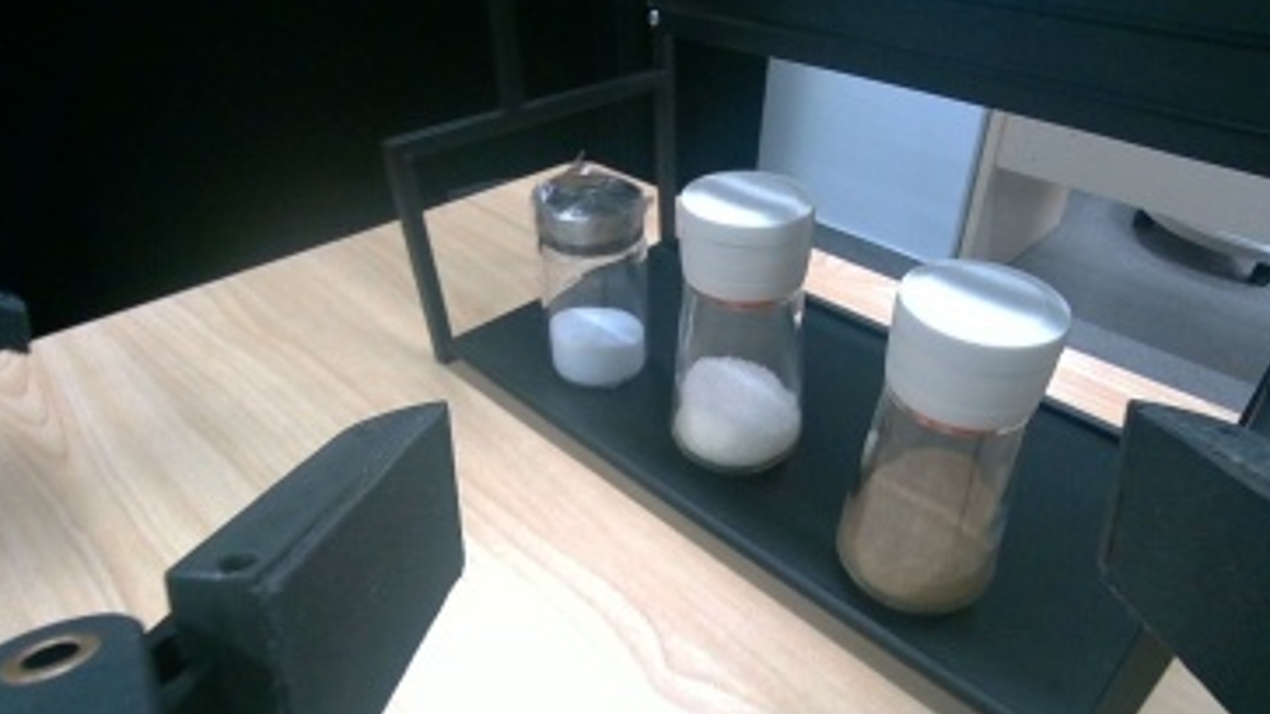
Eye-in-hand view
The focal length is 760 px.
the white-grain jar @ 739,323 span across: 2.3 in.
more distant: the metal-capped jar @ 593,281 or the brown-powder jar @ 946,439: The metal-capped jar.
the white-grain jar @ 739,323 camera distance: 13.3 in.
